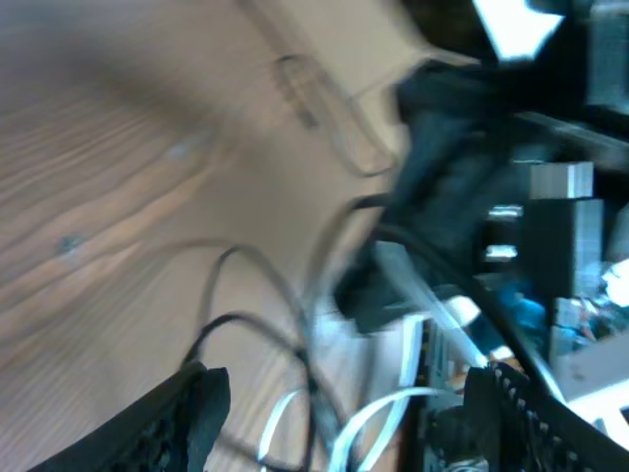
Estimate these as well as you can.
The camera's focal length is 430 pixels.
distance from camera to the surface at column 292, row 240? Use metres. 0.527 metres
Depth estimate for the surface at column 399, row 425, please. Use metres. 0.524 metres
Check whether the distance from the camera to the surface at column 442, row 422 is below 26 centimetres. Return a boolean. false
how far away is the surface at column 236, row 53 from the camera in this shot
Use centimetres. 62.0 centimetres
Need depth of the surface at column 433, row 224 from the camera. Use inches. 5.3 inches
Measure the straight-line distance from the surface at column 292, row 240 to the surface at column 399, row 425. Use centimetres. 26.6 centimetres
